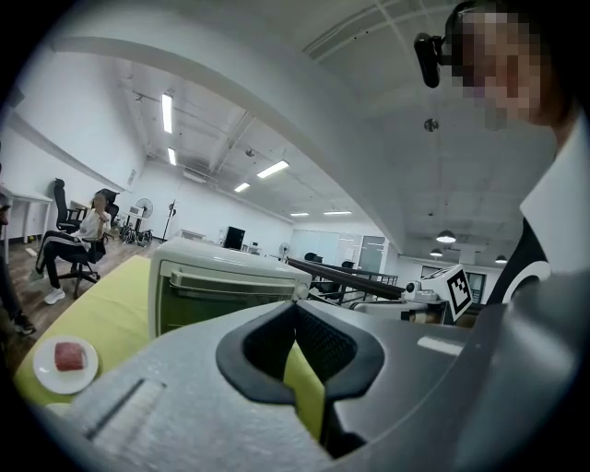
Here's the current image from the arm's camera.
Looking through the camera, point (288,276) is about 0.39 m away.
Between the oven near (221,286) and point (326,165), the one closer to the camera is the oven near (221,286).
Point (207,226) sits 5.11 m from the camera.
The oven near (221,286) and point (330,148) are 1.70 m apart.
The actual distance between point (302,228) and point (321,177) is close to 2.56 m.
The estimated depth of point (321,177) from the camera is 4.04 m.
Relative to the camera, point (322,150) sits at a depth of 1.37 m.
